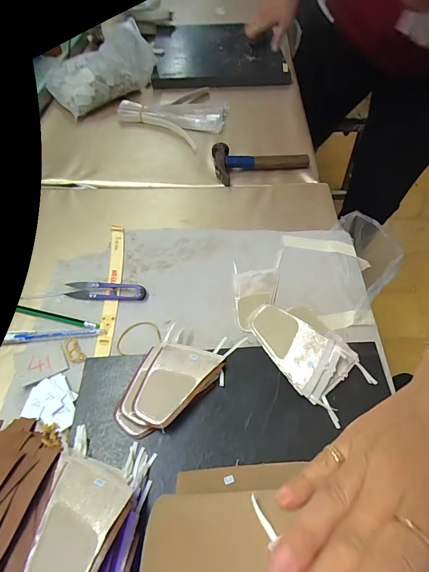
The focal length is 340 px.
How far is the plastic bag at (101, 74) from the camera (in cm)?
68.2
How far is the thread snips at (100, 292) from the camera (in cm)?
42.2
